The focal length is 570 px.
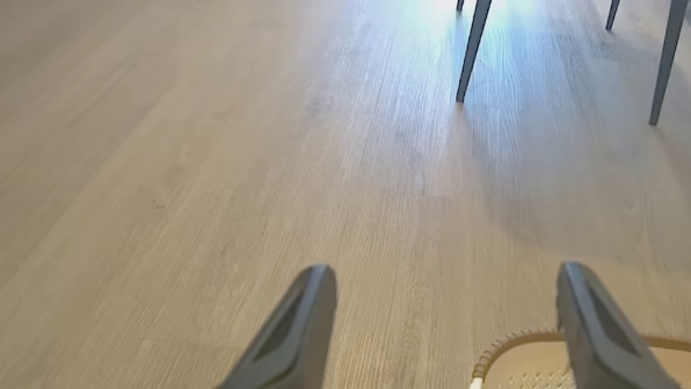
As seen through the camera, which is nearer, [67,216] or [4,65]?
[67,216]

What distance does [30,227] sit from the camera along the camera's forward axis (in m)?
0.802

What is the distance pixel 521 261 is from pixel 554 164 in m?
0.256

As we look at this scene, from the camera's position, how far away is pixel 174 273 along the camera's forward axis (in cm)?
73.0

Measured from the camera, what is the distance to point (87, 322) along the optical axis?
2.223 feet

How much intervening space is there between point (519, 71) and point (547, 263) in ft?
1.909

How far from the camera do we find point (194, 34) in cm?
126.5

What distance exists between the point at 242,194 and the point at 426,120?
0.356 metres

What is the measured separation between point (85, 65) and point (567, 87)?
3.042 feet

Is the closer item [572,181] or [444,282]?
[444,282]

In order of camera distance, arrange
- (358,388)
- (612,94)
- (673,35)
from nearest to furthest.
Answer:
(358,388) → (673,35) → (612,94)

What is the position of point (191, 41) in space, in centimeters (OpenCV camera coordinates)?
(-30.5, -31.0, 123.7)

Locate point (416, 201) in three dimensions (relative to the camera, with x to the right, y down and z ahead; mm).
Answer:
(103, 10, 833)

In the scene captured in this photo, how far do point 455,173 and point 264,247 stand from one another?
1.045 feet

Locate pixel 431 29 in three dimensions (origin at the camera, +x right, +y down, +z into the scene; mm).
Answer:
(202, -390, 1337)

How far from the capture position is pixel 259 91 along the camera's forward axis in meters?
1.082

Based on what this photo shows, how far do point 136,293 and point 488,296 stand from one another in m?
0.415

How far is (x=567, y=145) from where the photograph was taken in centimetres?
95.0

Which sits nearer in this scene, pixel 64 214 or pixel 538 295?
pixel 538 295

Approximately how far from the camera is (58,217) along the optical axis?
0.812 m

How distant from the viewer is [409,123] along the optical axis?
3.304ft

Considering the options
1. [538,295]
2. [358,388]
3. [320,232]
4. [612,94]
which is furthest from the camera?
[612,94]

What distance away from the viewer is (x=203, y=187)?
86.1 centimetres
